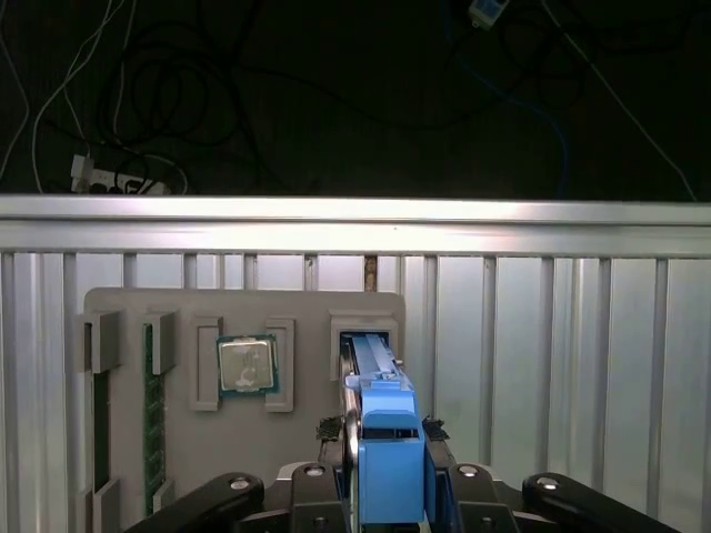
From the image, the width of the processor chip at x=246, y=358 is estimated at thirty-five millimetres.
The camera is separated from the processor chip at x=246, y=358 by two hundred seventy-two millimetres.
